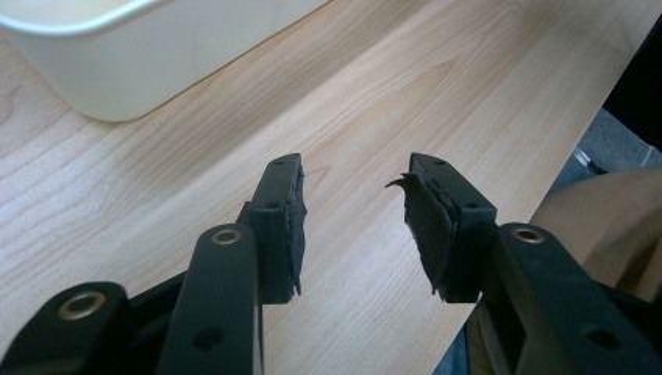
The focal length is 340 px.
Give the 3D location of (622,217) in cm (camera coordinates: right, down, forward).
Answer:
(22.9, 2.4, 26.4)

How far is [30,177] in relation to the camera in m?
0.160

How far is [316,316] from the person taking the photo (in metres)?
0.180

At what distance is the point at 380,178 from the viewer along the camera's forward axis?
0.216 meters

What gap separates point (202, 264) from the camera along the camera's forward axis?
6.7 cm

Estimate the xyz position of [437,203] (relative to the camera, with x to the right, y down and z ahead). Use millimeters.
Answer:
(28, 4, 88)

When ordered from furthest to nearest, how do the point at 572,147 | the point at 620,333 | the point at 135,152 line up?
the point at 572,147, the point at 135,152, the point at 620,333

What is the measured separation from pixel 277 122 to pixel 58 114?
11.2cm

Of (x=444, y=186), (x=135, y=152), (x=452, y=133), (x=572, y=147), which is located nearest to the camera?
(x=444, y=186)

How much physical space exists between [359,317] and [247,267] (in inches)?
5.37

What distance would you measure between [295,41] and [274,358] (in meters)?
0.193

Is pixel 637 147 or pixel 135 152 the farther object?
pixel 637 147

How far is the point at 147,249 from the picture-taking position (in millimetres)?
166

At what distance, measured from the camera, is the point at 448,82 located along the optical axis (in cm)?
25.9

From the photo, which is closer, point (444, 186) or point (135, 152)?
point (444, 186)

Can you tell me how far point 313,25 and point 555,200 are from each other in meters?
0.238

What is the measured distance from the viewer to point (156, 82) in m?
0.163

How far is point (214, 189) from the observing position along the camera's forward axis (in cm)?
18.4

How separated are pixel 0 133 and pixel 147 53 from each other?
8.8 centimetres

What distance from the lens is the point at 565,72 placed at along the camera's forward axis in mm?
305

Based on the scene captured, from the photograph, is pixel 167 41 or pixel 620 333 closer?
pixel 620 333

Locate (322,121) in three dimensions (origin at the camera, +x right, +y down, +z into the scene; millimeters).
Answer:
(-6, -42, 216)

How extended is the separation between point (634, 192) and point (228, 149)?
0.311 meters
